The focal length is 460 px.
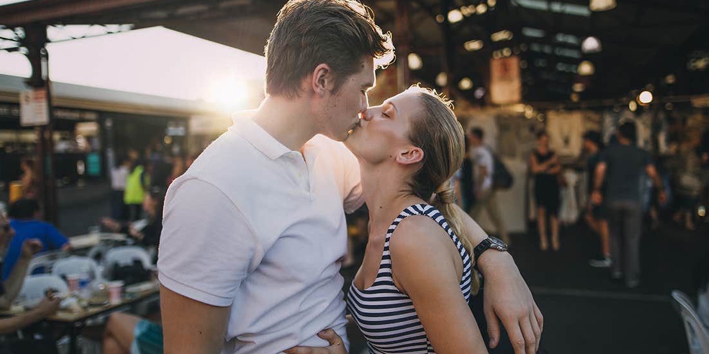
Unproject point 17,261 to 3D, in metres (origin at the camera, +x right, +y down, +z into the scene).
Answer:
(-2.96, 0.74, 4.05)

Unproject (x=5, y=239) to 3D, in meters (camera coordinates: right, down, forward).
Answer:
(-2.42, 0.44, 3.20)

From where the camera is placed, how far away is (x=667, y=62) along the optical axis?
525 inches

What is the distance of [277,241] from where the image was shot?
121 centimetres

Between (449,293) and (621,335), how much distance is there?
4.18 meters

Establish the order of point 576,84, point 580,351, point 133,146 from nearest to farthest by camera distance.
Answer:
point 580,351, point 576,84, point 133,146

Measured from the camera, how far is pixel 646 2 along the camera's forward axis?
8.34 meters

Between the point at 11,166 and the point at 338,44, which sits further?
the point at 11,166

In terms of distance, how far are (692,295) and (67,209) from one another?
19.0 meters

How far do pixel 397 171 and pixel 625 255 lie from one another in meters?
5.77

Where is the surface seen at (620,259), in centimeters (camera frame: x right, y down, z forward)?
(361, 112, 625)

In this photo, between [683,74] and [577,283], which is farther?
[683,74]

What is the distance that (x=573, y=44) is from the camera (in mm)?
13350

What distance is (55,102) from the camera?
10.3m

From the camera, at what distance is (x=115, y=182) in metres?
11.3

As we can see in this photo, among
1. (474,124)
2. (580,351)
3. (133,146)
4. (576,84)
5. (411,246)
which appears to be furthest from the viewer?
(133,146)

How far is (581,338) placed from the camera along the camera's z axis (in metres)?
4.37

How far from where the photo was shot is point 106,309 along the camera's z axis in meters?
3.49

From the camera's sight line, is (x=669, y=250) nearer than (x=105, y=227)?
Yes

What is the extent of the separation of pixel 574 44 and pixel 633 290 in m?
9.62

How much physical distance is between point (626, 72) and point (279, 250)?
20295mm

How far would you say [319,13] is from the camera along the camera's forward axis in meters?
1.25

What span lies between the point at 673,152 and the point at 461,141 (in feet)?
44.8
